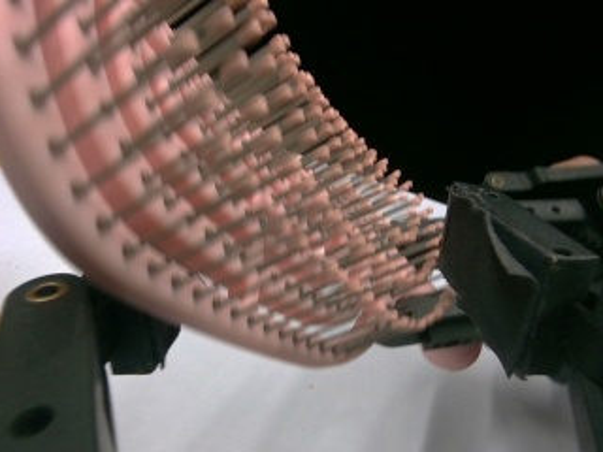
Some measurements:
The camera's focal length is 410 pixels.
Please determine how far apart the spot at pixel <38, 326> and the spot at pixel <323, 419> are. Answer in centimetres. Roughly 17.8 cm.
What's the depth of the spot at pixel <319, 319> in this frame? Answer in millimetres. That's 99 mm.
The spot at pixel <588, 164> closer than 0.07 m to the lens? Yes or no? No.
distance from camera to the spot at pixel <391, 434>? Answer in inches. About 8.5 in.
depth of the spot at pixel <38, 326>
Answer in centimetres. About 6.8 cm.
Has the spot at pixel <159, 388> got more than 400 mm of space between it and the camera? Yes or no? No.
